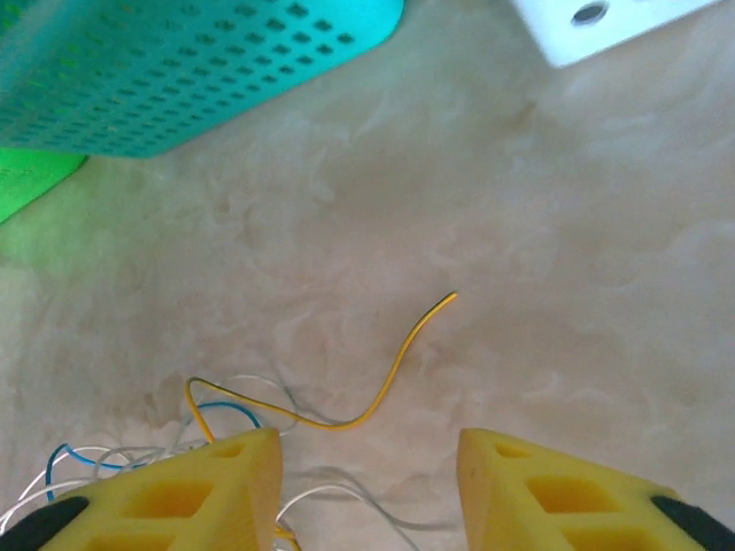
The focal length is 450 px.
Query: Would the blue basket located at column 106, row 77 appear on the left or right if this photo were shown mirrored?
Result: right
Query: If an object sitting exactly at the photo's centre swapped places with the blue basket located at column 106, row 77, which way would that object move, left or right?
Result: left
